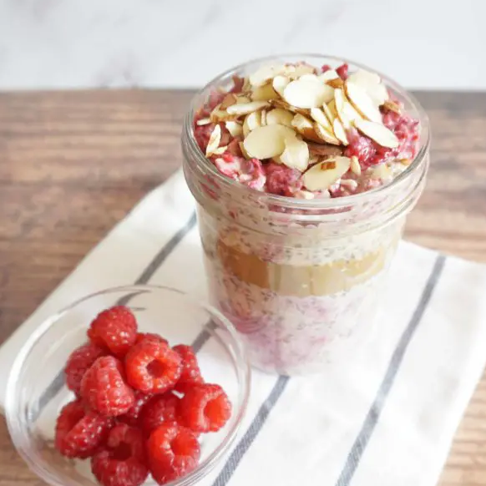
Query: Give an estimate of the overall length of the glass jar at (297,246).
Result: 11.0 cm.
Query: How long is the sliced almond at (325,173) from one end to the other?
Result: 1.7 cm.
Query: ok so the small glass bowl at (53,392) and the glass jar at (297,246), which one is further away from the camera in this shot
Result: The small glass bowl.
Query: From the striped tea towel at (312,434), how far is the small glass bowl at (53,392)?
Result: 10.2 cm.
Query: If I'm looking through this camera, how far away is the fresh raspberry at (121,459)?
Result: 31.7 cm.
